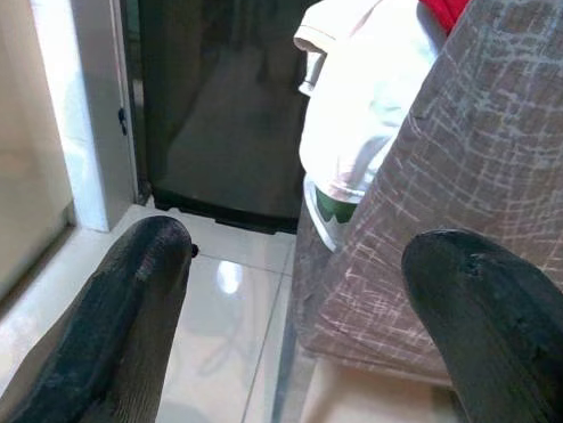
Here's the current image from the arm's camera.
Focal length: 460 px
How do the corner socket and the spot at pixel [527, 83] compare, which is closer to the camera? not in view
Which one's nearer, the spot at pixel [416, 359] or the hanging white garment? the hanging white garment
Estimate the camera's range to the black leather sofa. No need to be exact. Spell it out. not in frame
